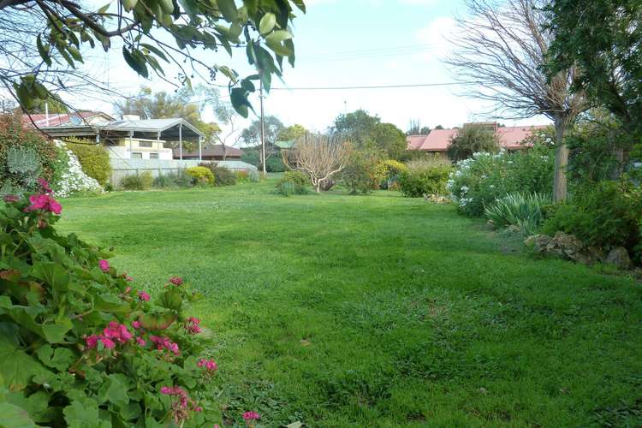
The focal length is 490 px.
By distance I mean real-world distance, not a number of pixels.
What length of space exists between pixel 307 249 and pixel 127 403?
6431 mm

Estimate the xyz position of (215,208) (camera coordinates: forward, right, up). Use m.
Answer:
(14.29, -3.09, 0.16)

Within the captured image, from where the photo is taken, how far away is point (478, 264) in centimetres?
642

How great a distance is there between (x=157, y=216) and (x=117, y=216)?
1.03 meters

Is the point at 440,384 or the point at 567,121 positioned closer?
the point at 440,384

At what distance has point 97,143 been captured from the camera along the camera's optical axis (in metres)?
3.23

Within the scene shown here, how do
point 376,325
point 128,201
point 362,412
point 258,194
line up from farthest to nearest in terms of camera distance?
point 258,194
point 128,201
point 376,325
point 362,412

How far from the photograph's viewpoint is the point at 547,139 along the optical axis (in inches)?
553

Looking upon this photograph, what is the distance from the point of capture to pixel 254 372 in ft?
11.6

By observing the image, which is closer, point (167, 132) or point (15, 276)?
point (15, 276)

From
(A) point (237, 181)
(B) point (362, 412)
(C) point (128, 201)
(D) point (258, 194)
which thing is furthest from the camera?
(A) point (237, 181)

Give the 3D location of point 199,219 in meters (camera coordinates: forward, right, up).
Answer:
(11.50, -2.87, -0.13)

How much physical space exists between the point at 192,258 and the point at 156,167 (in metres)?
20.8

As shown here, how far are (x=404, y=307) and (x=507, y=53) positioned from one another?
696 centimetres

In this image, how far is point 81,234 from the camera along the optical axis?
9102mm

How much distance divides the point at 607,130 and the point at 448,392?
14.2ft

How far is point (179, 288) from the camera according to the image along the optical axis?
2305 millimetres

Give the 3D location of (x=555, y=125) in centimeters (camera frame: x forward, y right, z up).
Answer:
(1007, 484, 182)

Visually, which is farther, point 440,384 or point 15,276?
point 440,384

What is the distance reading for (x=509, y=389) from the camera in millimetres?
3246

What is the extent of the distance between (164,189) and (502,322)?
75.6 ft

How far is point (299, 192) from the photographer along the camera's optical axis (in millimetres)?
21703

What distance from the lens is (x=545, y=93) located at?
9.40 m
